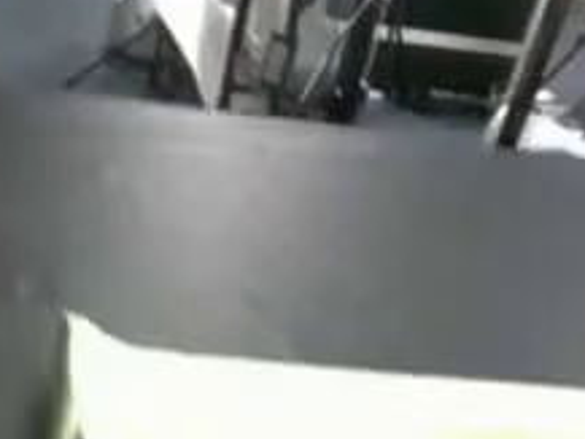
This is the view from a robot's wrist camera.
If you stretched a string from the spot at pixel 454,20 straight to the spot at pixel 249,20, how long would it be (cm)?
The distance is about 106.1 cm.
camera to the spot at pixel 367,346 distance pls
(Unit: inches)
I'd say 14.4 in.
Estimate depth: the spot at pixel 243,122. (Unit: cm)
Estimated at 59.7 cm.
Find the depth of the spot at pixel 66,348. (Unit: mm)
I'd estimate 304 mm.
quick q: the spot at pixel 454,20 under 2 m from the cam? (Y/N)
N
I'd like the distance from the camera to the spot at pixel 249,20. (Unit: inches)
Estimated at 136.6 in.
